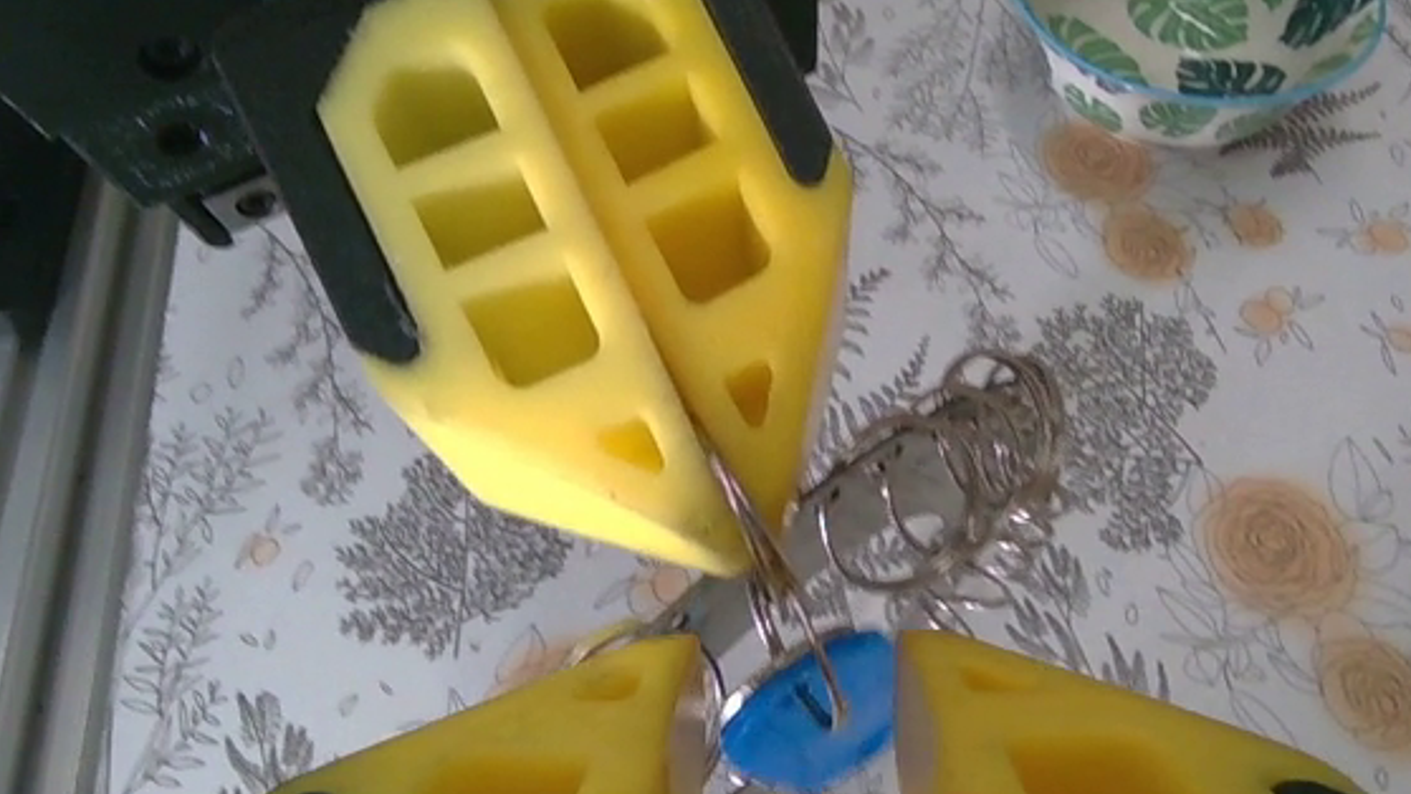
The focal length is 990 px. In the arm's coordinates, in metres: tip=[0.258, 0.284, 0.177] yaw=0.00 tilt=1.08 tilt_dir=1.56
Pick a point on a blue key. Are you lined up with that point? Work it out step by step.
Blue key: pixel (795, 742)
Going straight down, the gripper lands at: (799, 712)
Offset right in the image ≈ 0.000 m
Offset up in the image ≈ -0.001 m
Image right, in the arm's axes = (cos(yaw), sin(yaw)) = (cos(0.00), sin(0.00)) = (1.000, 0.000)
Image up, in the arm's axes = (-sin(yaw), cos(yaw)) = (0.000, 1.000)
Move = offset right · image right + offset up · image up = 0.000 · (1.000, 0.000) + (-0.001) · (0.000, 1.000) = (0.000, -0.001) m
Target = tip + move = (0.258, 0.284) + (0.000, -0.001) = (0.258, 0.283) m
Distance to move = √(0.000² + (-0.001)²) = 0.001 m
Lined up (within 0.02 m)? 0.001 < 0.02, so yes
